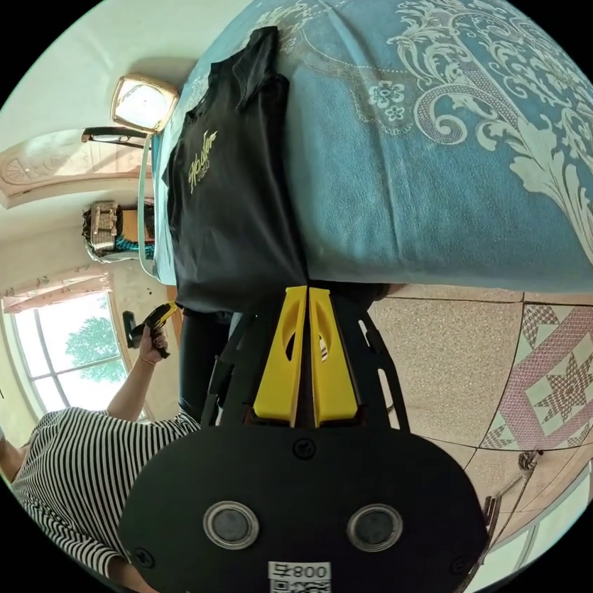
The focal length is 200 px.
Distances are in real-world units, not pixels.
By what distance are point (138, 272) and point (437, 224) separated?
3.187m

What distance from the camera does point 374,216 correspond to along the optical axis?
0.449 ft

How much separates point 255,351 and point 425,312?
610 millimetres

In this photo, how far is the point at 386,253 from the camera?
0.141 meters

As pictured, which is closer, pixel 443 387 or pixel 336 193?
pixel 336 193

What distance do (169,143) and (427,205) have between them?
39.40 inches

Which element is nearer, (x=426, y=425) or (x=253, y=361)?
(x=253, y=361)

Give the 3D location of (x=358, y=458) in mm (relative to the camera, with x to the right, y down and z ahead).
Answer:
(16, 43, 41)

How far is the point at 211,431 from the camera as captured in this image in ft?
0.156

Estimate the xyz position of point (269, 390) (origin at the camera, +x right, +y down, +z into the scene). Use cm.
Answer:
(-1.0, 3.3, 6.5)

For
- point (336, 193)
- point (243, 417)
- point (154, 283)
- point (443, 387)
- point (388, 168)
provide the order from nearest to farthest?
1. point (243, 417)
2. point (388, 168)
3. point (336, 193)
4. point (443, 387)
5. point (154, 283)

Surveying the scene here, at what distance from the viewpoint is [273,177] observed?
188 mm

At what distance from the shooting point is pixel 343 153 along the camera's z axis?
0.144 metres

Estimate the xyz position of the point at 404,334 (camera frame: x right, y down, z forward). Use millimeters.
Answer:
(352, 126, 586)

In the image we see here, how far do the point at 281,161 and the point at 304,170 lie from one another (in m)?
0.038

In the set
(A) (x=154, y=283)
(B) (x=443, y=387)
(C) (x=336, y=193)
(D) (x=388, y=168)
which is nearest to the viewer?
(D) (x=388, y=168)

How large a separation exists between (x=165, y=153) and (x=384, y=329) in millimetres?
1190

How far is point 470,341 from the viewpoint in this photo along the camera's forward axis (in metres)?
0.437

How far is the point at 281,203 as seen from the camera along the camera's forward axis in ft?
0.618

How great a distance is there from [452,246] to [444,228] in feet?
0.044

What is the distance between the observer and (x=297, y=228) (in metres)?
0.192

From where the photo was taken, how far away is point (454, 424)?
18.72 inches

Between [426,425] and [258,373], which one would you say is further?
[426,425]
